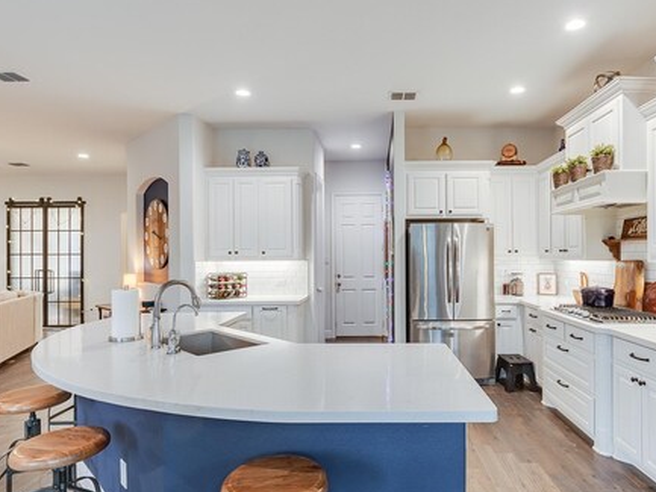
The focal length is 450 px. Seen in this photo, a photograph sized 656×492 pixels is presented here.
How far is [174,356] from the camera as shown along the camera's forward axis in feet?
7.45

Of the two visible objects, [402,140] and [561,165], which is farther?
[402,140]

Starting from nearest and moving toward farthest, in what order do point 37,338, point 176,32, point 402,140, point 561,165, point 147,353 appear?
point 147,353 → point 176,32 → point 561,165 → point 402,140 → point 37,338

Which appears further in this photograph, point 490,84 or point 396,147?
point 396,147

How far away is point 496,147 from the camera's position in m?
5.32

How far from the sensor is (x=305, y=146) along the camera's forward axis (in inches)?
217

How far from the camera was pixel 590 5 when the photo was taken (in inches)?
99.2

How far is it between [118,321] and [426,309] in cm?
289

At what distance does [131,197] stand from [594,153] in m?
5.14

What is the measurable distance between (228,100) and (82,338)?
102 inches

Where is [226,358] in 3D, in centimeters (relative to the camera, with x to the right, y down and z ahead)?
(-47, 53, 220)

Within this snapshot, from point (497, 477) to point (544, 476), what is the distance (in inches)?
12.0

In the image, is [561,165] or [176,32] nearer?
[176,32]

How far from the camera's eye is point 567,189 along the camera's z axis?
3.71 meters

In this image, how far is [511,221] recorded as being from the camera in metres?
4.88

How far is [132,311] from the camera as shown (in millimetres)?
2649

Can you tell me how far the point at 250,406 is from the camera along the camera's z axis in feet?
4.96

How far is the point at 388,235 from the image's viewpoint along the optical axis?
580 cm

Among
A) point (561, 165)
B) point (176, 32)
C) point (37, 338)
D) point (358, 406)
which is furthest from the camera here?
point (37, 338)

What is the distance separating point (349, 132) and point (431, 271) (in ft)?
6.99

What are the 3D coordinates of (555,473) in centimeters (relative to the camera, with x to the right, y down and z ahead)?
(147, 146, 280)

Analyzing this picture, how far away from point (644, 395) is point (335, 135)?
14.2ft

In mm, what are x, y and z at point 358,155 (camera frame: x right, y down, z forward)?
(489, -1398, 6904)
